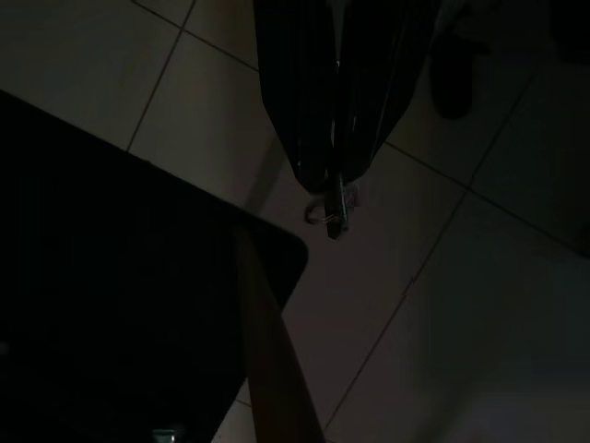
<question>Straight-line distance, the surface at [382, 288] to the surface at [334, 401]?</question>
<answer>278 millimetres.</answer>
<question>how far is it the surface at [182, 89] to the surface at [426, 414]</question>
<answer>861 millimetres.</answer>
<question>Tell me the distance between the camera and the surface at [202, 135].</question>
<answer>661 millimetres.</answer>
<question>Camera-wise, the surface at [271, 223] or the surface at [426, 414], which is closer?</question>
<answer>The surface at [271, 223].</answer>
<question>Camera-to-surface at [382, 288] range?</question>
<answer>737 millimetres.</answer>
